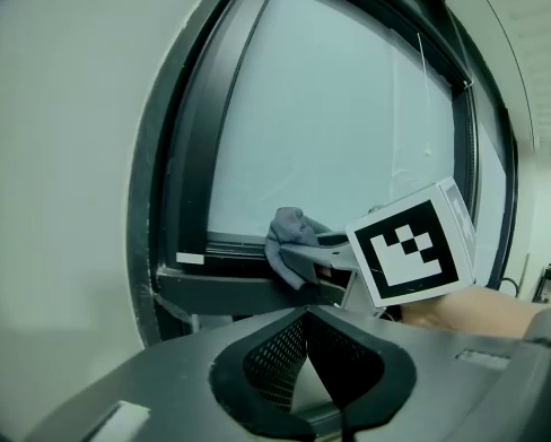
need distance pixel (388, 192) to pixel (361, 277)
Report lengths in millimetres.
roughly 358 millimetres
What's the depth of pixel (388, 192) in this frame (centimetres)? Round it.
roughly 37 centimetres
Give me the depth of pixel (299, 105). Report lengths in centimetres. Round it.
roughly 29 centimetres
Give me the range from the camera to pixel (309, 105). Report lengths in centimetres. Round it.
roughly 29 centimetres
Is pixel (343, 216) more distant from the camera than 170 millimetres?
yes
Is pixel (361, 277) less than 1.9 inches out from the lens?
no
